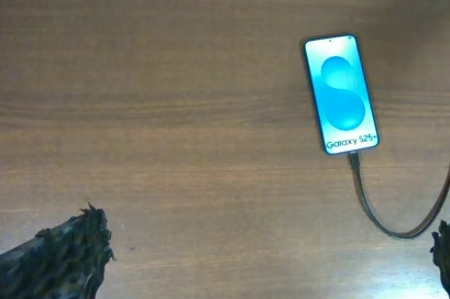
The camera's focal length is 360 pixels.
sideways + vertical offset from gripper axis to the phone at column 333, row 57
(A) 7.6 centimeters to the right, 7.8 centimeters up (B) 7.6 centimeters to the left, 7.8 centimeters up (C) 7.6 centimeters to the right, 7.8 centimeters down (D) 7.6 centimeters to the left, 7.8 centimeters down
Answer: C
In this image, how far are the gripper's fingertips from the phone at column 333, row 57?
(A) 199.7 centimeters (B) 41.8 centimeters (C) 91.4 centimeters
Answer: B
